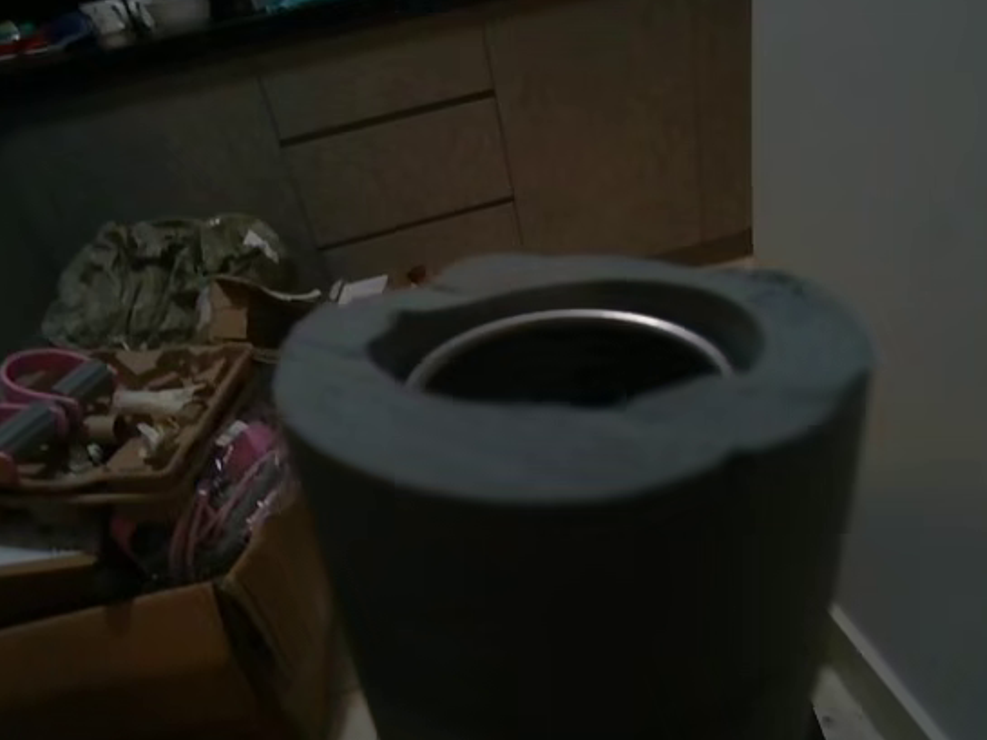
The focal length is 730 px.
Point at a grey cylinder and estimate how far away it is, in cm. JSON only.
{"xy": [576, 465], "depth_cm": 5.5}
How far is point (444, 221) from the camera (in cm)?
151.1
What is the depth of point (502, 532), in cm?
5.3
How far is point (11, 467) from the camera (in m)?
0.747
